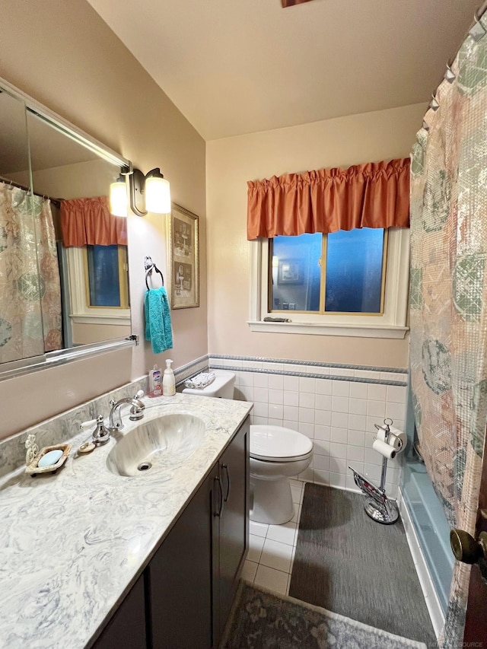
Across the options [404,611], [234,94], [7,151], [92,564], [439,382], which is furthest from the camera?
[234,94]

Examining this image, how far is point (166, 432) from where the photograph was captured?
4.00ft

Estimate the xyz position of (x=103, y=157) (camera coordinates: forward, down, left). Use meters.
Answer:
(1.17, -0.71, 0.59)

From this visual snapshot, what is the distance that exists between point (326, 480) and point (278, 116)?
247 cm

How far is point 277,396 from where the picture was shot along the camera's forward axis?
2043mm

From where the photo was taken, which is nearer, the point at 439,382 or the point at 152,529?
the point at 152,529

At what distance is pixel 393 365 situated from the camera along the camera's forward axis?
1.79 m

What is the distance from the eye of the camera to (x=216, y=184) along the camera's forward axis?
6.70 ft

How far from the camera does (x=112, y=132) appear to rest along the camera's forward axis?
1.21 m

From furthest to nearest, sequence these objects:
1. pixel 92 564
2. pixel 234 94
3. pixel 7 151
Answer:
pixel 234 94 > pixel 7 151 > pixel 92 564

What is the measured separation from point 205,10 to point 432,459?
1.99 meters

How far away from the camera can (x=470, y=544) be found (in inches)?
17.4

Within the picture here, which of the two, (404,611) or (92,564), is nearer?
(92,564)

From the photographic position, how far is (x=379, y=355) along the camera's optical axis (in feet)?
5.95

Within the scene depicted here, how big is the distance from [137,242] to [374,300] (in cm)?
153

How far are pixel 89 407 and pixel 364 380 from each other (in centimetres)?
161

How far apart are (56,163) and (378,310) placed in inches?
73.9

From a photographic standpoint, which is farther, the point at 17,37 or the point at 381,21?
the point at 381,21

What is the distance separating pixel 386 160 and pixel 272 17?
969mm

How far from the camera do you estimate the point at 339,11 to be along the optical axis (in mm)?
1099

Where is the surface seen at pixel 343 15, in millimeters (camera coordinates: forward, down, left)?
(1116, -1249, -404)

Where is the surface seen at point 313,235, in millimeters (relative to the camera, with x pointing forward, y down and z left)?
(1963, -633, -500)

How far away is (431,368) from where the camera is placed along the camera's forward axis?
1.09 m
